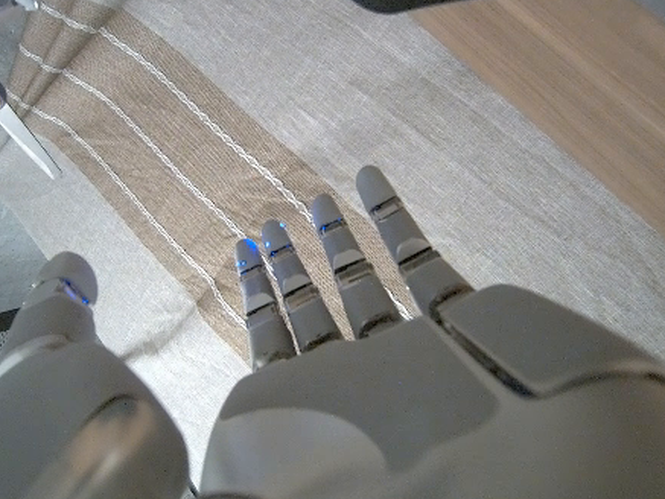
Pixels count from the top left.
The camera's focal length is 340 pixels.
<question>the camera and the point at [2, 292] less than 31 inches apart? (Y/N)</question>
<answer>N</answer>
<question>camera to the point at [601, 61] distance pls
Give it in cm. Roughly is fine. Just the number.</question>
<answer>29</answer>
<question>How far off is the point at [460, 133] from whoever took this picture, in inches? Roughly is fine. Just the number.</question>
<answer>19</answer>
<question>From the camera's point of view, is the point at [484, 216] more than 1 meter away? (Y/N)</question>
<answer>N</answer>
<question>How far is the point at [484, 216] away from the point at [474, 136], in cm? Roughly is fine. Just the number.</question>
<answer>10</answer>
